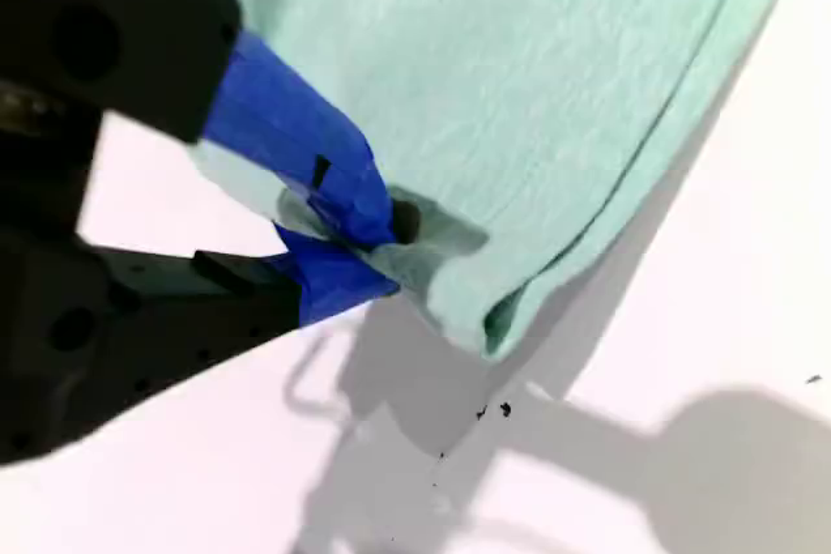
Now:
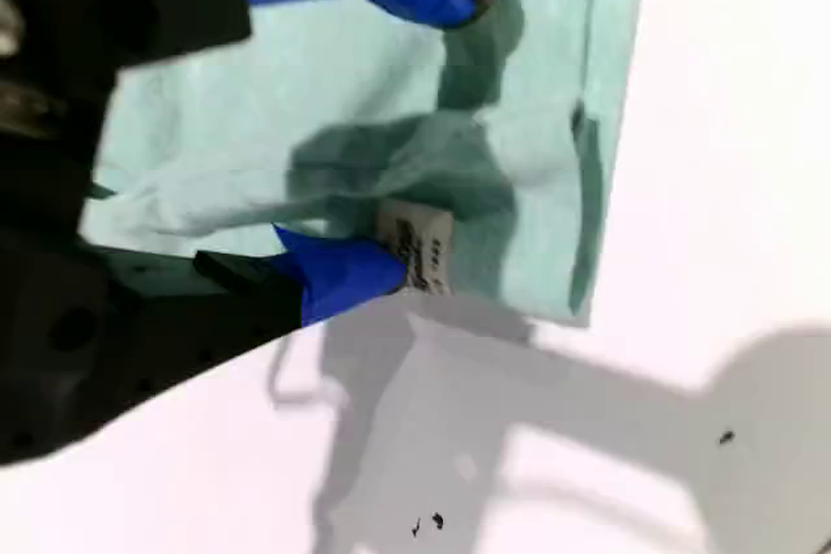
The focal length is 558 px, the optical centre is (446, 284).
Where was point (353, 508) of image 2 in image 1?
[404, 405]
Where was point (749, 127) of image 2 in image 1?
out of view
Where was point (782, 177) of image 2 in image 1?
out of view
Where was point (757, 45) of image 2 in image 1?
out of view
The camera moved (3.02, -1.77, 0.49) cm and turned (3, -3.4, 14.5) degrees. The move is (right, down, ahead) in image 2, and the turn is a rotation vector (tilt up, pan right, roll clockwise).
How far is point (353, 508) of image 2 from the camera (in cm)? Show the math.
Same point in image 1: (404, 405)
Lens distortion: too large to triangulate
Depth ≈ 13.8 cm
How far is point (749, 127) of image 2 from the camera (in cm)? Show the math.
Same point in image 1: out of view, so can't triangulate
Depth ≈ 7.7 cm
